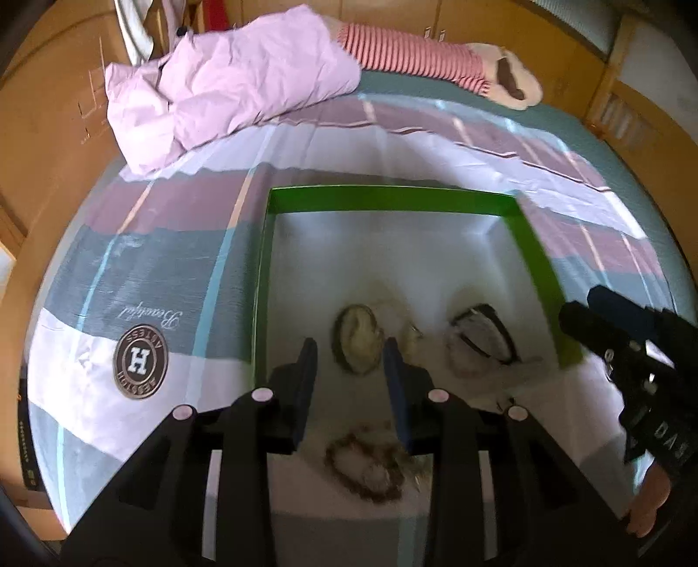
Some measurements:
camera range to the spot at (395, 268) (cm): 28.6
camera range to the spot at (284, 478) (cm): 17.2
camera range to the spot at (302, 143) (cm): 40.4
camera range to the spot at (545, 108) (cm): 82.2
